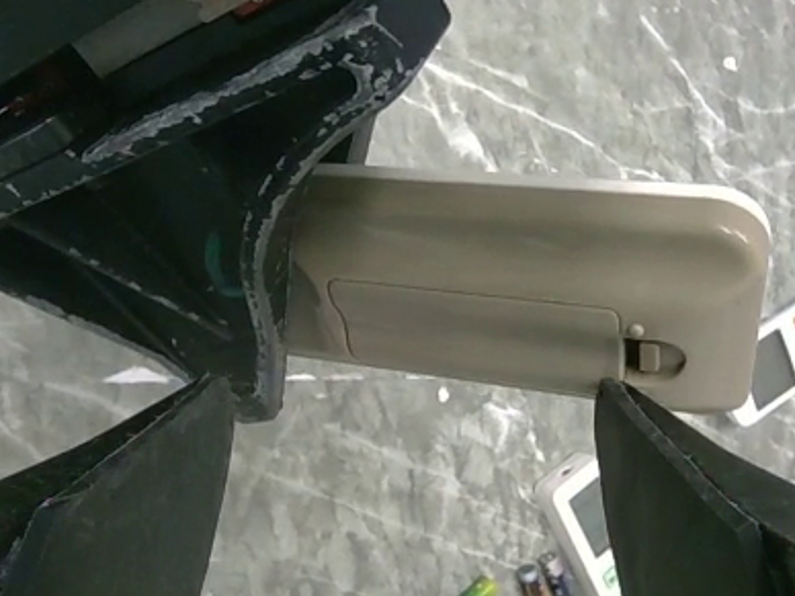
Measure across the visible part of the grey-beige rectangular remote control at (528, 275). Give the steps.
True size ≈ 4.0 cm
Edges: (522, 387), (534, 178)
Apparent size = sqrt((534 - 522)^2 + (387 - 178)^2) = 209 px
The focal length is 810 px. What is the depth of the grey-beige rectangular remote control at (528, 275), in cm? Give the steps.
Depth = focal length * true size / apparent size = 810 * 4.0 / 209 = 15.5 cm
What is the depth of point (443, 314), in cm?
14.9
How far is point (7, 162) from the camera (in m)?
0.117
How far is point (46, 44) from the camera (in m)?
0.097
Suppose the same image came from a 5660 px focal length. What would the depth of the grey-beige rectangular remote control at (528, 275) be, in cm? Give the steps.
Depth = focal length * true size / apparent size = 5660 * 4.0 / 209 = 108.3 cm
